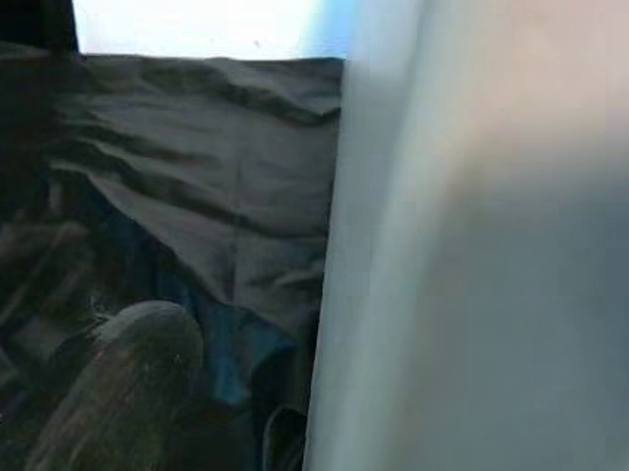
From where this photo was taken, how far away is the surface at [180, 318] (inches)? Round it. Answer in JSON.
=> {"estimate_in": 4}
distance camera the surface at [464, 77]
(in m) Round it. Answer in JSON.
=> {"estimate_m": 0.06}
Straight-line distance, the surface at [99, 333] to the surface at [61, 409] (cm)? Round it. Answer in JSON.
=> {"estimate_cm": 2}
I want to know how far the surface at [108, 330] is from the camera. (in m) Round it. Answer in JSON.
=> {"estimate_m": 0.08}
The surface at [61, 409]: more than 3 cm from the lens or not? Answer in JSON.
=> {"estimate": true}
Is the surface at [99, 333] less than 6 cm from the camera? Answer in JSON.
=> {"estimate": false}
